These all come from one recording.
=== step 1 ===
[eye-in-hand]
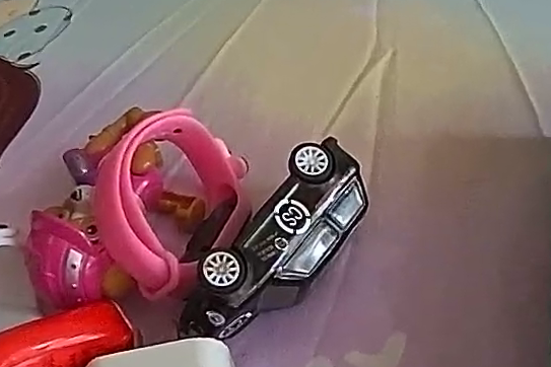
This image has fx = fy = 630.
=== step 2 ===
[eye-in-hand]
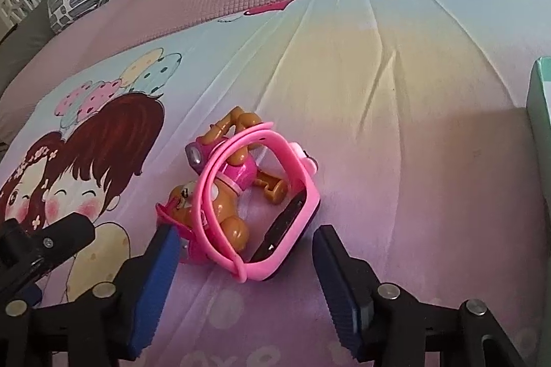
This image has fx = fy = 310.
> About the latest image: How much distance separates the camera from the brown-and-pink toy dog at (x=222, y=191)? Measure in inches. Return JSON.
{"estimate_in": 5.3}
